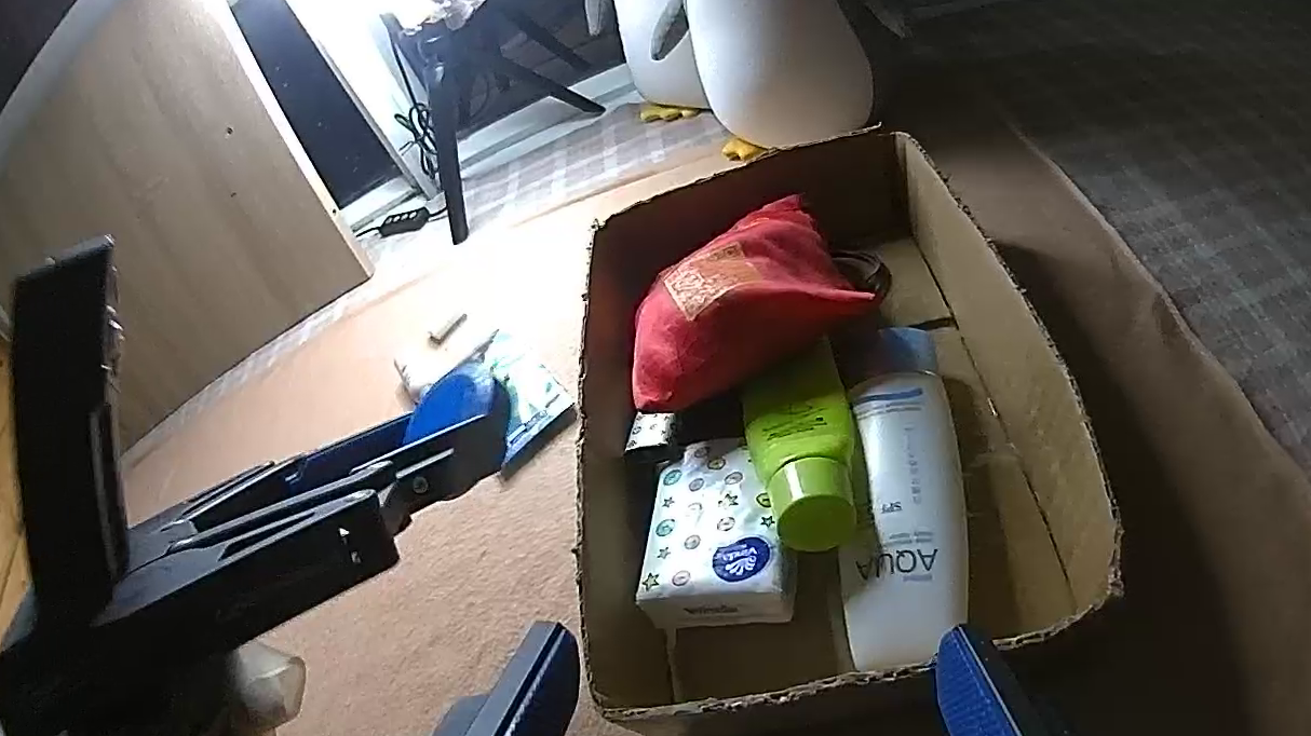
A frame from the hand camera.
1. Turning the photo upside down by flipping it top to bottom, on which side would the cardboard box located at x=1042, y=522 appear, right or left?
right
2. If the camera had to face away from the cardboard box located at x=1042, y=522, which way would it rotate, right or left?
left
